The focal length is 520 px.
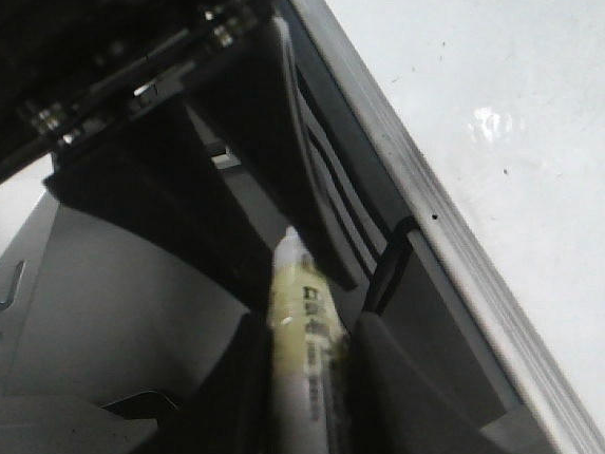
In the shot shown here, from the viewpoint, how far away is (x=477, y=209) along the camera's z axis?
0.831 ft

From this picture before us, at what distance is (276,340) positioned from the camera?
4.48 inches

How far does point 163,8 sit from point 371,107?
0.191 m

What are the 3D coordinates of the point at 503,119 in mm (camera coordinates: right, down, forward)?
(98, -53, 252)

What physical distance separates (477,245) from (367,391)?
0.167m

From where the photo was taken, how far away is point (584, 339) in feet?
0.710

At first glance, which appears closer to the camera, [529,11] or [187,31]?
[187,31]

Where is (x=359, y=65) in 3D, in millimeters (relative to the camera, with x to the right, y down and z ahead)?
(34, -97, 308)

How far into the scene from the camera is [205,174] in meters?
0.153

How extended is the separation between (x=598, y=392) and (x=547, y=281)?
0.157 feet

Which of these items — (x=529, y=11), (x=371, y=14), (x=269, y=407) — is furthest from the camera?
(x=371, y=14)

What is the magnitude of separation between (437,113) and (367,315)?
0.188 metres

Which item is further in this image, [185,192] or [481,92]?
[481,92]

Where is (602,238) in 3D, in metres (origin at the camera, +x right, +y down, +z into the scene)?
(0.127, 0.005, 0.218)

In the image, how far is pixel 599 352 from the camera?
0.699ft

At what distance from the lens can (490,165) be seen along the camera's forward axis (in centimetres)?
25.2

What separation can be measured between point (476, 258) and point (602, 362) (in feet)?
0.214

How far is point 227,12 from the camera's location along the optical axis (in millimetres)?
124

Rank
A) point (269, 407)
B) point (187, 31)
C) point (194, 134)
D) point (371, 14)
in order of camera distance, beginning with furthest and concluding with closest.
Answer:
1. point (371, 14)
2. point (194, 134)
3. point (187, 31)
4. point (269, 407)

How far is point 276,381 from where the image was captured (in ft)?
0.346

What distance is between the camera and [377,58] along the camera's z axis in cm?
30.4

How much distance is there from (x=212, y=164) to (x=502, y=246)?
0.152 meters
